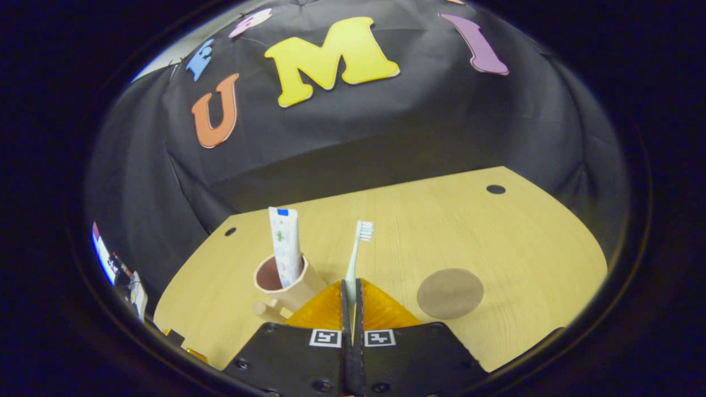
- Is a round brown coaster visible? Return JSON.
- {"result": true}
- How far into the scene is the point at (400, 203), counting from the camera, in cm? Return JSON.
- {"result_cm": 45.0}
